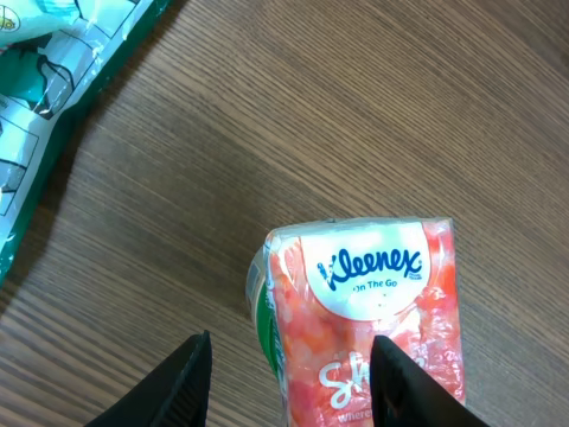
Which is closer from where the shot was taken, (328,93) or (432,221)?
(432,221)

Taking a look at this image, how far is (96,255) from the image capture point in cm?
19.7

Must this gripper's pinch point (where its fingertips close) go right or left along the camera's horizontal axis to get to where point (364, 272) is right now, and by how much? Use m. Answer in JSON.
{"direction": "right", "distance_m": 0.020}

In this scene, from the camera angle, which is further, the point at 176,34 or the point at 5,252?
the point at 176,34

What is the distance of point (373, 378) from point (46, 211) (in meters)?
0.177

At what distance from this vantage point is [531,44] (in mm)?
239

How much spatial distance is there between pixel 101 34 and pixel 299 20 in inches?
4.02

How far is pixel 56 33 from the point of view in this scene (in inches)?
6.84

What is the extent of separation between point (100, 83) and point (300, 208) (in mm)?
118

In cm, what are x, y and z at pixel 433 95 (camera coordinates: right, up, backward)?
(8.9, 7.0, -22.7)

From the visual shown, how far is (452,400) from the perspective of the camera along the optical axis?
6.2 centimetres

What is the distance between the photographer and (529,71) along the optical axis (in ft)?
0.784

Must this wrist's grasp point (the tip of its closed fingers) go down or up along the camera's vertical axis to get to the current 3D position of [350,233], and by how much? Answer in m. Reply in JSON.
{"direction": "up", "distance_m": 0.029}

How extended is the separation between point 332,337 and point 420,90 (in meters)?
0.176

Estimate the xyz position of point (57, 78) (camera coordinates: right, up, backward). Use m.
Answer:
(-0.101, 0.060, -0.171)

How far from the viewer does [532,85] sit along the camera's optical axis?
0.240 m

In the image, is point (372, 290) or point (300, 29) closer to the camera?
point (372, 290)

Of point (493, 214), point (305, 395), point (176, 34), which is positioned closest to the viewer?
point (305, 395)

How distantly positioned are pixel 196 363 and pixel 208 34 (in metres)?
0.177

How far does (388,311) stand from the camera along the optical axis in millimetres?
105

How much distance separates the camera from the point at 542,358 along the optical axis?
0.246 meters

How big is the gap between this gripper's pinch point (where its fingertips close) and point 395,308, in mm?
32

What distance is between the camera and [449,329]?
0.109 meters

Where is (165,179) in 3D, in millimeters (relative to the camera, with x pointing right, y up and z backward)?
(-62, 18, -201)

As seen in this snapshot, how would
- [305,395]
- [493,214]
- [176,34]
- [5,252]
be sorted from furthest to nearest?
[493,214]
[176,34]
[5,252]
[305,395]

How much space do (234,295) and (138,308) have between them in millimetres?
50

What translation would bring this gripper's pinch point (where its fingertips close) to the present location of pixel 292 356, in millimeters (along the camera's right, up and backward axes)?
(1, -4, -8)
